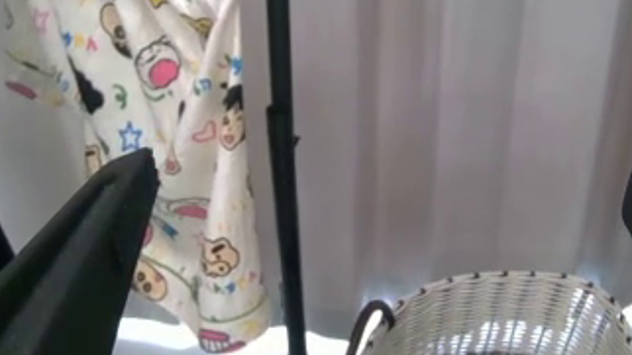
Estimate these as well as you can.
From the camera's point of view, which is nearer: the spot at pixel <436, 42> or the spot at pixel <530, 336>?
The spot at pixel <530, 336>
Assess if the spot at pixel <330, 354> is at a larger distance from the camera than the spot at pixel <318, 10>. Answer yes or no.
Yes
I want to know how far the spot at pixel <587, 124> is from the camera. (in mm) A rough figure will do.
About 1160mm
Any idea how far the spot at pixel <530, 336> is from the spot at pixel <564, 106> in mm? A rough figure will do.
About 452mm
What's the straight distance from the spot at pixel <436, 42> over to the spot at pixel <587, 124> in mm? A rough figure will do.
About 350mm
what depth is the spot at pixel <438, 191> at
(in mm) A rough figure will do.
About 1235mm
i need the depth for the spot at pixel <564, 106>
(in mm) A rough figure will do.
About 1134mm
